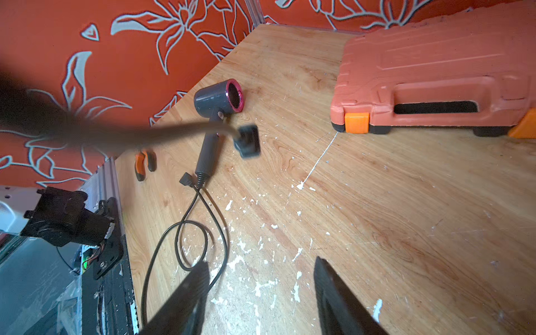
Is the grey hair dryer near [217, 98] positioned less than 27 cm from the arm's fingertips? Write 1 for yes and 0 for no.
0
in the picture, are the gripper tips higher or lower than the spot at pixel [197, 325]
higher
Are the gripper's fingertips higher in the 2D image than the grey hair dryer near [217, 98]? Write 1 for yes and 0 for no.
0
